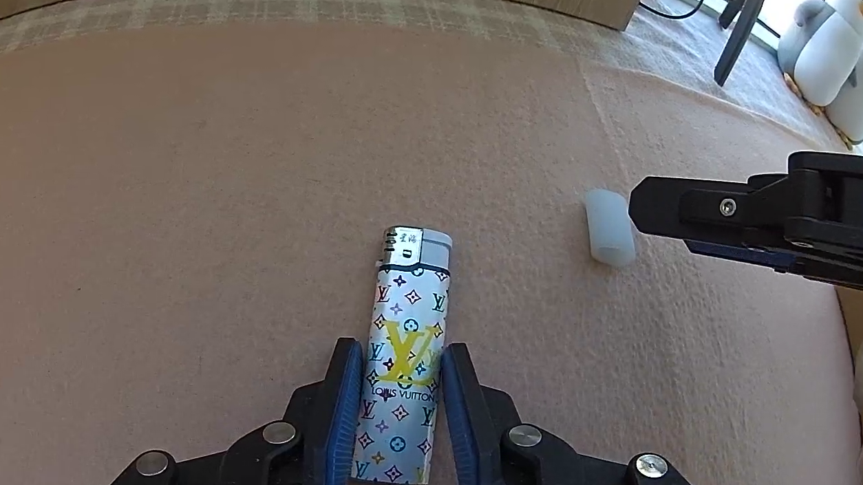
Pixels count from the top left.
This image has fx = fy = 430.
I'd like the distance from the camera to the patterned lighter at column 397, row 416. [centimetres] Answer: around 10.6 cm
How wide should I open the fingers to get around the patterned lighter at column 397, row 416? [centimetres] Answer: around 2.0 cm
